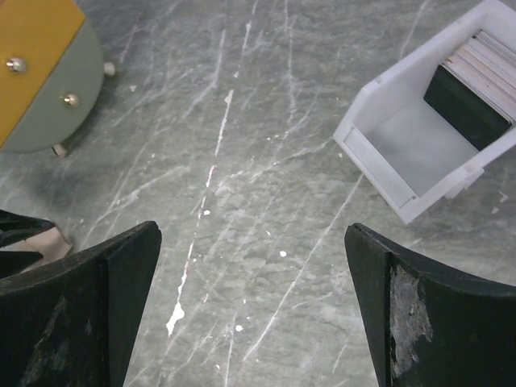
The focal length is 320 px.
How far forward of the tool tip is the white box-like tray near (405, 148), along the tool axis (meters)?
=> Around 0.174 meters to go.
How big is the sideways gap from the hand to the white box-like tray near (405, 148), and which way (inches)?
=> Best guess: 6.2 inches to the right.
